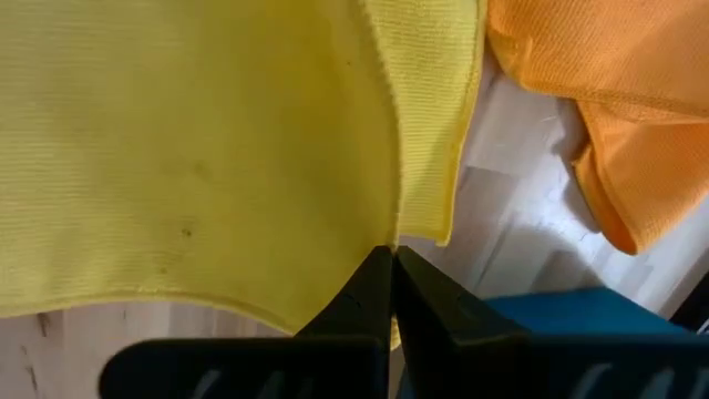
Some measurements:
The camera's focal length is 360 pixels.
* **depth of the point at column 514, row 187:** 20.5 centimeters
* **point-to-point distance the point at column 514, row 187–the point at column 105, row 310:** 22.0 centimeters
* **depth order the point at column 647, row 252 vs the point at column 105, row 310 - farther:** the point at column 647, row 252
